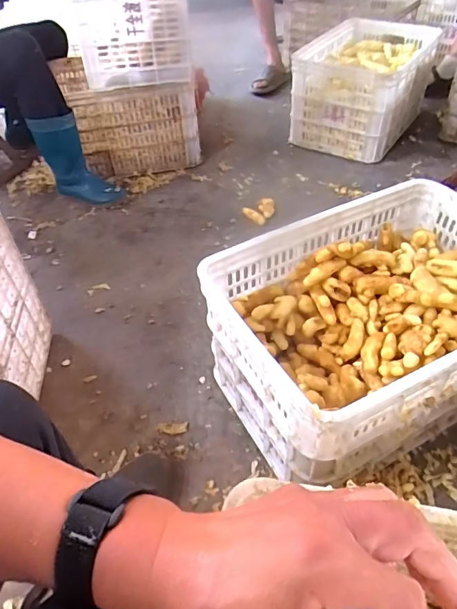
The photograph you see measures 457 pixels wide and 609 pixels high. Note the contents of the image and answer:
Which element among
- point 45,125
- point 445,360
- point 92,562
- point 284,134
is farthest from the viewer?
point 284,134

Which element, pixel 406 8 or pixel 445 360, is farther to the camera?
pixel 406 8

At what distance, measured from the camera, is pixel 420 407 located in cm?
64.8

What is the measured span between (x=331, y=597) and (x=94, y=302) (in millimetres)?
988

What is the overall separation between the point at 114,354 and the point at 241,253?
1.338ft

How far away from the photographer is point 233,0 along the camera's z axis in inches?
85.07

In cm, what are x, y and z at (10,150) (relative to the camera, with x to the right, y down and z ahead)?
(-77.4, -54.7, 156.9)

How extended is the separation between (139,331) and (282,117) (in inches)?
47.39

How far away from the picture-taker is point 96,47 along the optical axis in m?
1.181

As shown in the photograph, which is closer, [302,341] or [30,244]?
[302,341]

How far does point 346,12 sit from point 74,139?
4.302ft

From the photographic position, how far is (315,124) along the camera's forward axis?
4.915 feet

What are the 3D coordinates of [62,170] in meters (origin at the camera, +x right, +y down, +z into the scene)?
(-0.514, -0.414, 1.371)

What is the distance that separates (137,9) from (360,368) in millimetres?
1048

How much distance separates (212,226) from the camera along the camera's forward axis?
126.6 cm

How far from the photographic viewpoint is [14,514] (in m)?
0.223

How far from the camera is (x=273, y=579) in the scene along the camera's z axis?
19.0cm

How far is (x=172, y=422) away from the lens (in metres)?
0.849

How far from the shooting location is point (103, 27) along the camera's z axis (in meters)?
1.152

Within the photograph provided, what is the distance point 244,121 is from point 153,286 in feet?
3.194

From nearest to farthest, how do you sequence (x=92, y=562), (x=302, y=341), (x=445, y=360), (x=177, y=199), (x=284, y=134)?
(x=92, y=562) → (x=445, y=360) → (x=302, y=341) → (x=177, y=199) → (x=284, y=134)

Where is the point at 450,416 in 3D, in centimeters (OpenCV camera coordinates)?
(40.7, 20.4, 81.2)

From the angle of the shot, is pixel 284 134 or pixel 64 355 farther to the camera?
pixel 284 134
